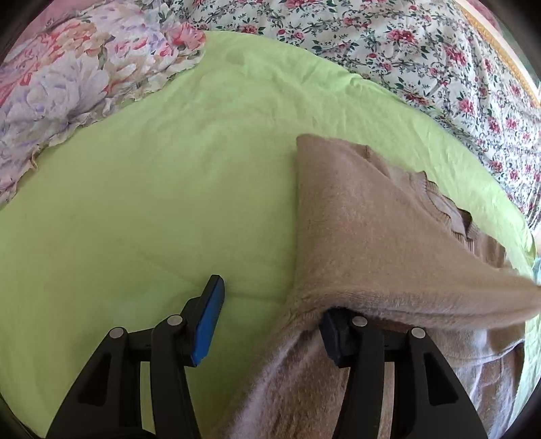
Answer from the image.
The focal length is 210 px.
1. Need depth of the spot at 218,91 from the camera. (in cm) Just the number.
24.9
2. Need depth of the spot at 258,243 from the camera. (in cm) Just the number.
14.9
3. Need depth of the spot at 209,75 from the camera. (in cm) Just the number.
25.3
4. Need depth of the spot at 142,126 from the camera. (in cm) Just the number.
20.6
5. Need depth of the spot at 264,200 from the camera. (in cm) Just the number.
17.2
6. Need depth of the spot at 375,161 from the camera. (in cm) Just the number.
20.0
